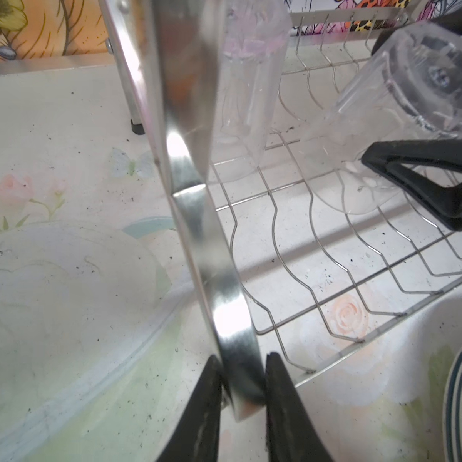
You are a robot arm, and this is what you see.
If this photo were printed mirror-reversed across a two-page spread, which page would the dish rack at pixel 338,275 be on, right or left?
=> Left
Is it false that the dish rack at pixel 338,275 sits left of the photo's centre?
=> Yes
